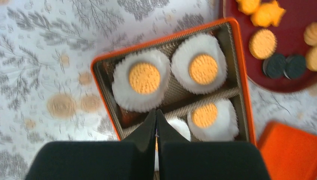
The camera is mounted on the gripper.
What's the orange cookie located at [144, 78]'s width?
Something like 4.7 cm.
